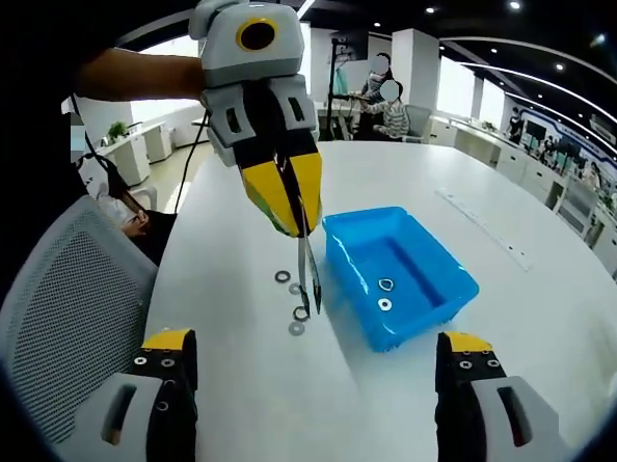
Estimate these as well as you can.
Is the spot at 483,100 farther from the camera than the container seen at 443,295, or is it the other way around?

the spot at 483,100

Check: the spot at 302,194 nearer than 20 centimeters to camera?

yep

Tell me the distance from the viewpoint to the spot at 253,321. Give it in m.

about 0.210 meters

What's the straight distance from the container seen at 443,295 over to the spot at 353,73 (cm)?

about 403.1 centimeters

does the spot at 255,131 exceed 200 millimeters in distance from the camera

nope

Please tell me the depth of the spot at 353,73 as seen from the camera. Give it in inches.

about 119.4 inches

